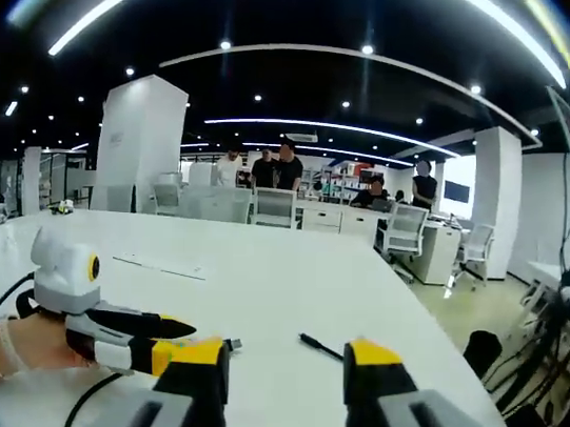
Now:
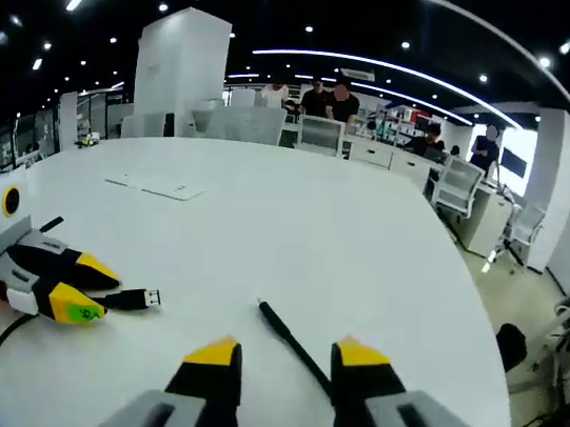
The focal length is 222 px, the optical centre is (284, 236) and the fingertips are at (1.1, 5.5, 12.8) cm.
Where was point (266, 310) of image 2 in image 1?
[306, 339]
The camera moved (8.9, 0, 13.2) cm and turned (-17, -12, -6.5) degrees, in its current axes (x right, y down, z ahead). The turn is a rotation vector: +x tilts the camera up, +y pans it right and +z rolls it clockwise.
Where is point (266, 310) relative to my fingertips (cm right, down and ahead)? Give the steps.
Same point in image 1: (306, 339)
Lens distortion: small
With the camera's turn undone = (306, 339) rotated by (17, 12, 6.5) degrees = (343, 273)
Parallax in x = 343 - 266 = 77 px
Pixels from centre = 343 - 284 = 59 px
Depth = (focal length * move right - pixels from centre * move ahead) / parallax = (222 * 8.9 - 59 * 13.2) / 77 = (1975.8 - 778.8) / 77 = 1197 / 77 = 15.5 cm
Right of the camera ≈ -1.3 cm
Down from the camera ≈ 5.4 cm
From the fingertips = (right, down, depth) - fingertips = (-1.3, 5.4, 15.5) - (1.1, 5.5, 12.8) = (-2.4, -0.1, 2.7) cm
Between the fingers? no
